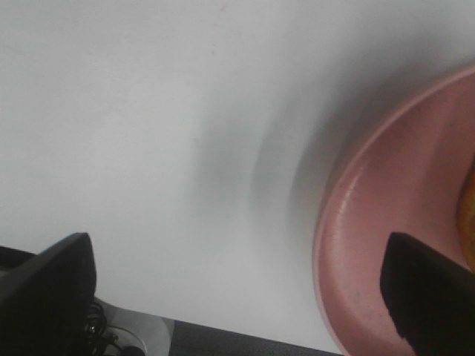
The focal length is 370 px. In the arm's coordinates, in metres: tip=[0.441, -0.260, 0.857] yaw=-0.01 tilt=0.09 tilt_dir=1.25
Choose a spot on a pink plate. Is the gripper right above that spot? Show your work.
Pink plate: pixel (364, 230)
Where the gripper would land: (229, 169)
Gap right in the picture ≈ 0.079 m
Gap up in the picture ≈ -0.035 m
Picture right, in the arm's axes = (cos(yaw), sin(yaw)) = (cos(-0.01), sin(-0.01)) = (1.000, -0.010)
Picture up, in the arm's axes = (-sin(yaw), cos(yaw)) = (0.010, 1.000)
Move = gap right · picture right + gap up · picture up = 0.079 · (1.000, -0.010) + (-0.035) · (0.010, 1.000) = (0.079, -0.036) m
Goal = tip + move = (0.441, -0.260) + (0.079, -0.036) = (0.520, -0.296) m
Length of the move = √(0.079² + (-0.036)²) = 0.087 m
Lined up (within 0.02 m)? 0.087 ≥ 0.02, so no
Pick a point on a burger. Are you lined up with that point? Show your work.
Burger: pixel (470, 222)
Where the gripper would land: (229, 169)
Gap right in the picture ≈ 0.136 m
Gap up in the picture ≈ -0.027 m
Picture right, in the arm's axes = (cos(yaw), sin(yaw)) = (cos(-0.01), sin(-0.01)) = (1.000, -0.010)
Picture up, in the arm's axes = (-sin(yaw), cos(yaw)) = (0.010, 1.000)
Move = gap right · picture right + gap up · picture up = 0.136 · (1.000, -0.010) + (-0.027) · (0.010, 1.000) = (0.136, -0.028) m
Goal = tip + move = (0.441, -0.260) + (0.136, -0.028) = (0.577, -0.288) m
Length of the move = √(0.136² + (-0.028)²) = 0.139 m
Lined up (within 0.02 m)? 0.139 ≥ 0.02, so no
